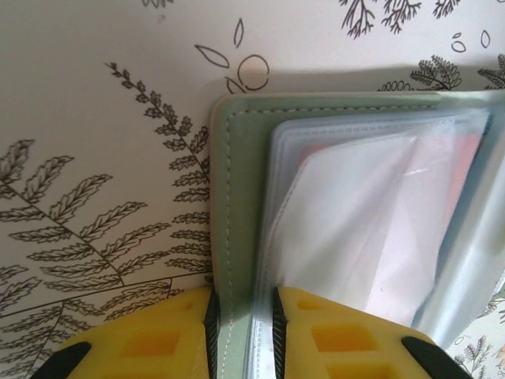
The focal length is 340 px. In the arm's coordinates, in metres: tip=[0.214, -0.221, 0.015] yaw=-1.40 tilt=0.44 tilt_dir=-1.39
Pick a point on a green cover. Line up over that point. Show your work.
Green cover: pixel (234, 230)
Where the gripper would land: (242, 298)
Error right in the picture ≈ -0.001 m
Error up in the picture ≈ 0.023 m
Picture right, in the arm's axes = (cos(yaw), sin(yaw)) = (cos(-1.40), sin(-1.40)) = (0.170, -0.985)
Picture up, in the arm's axes = (-sin(yaw), cos(yaw)) = (0.985, 0.170)
Move = error right * picture right + error up * picture up = -0.001 * (0.170, -0.985) + 0.023 * (0.985, 0.170) = (0.022, 0.005) m
Target = tip + move = (0.214, -0.221) + (0.022, 0.005) = (0.236, -0.216) m
Distance to move = sqrt(0.022^2 + 0.005^2) = 0.023 m
Lined up already (within 0.02 m)? 0.023 >= 0.02, so no
